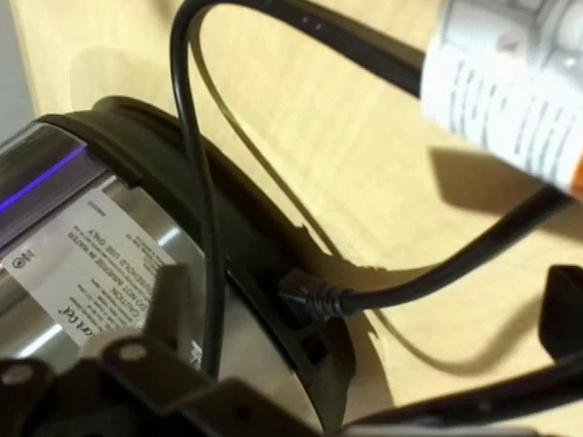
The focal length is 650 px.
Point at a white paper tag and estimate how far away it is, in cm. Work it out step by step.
Location: (86, 263)
Endpoints: (49, 314), (140, 226)
Span in the image = √((140 − 49)² + (314 − 226)²) = 127 px
Physical span ≈ 5.3 cm
Depth = focal length × physical span ÷ span in the image = 650 × 5.3 ÷ 127 = 27.1 cm
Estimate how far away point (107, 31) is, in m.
0.33
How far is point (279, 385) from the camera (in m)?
0.30
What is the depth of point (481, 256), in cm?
20.4
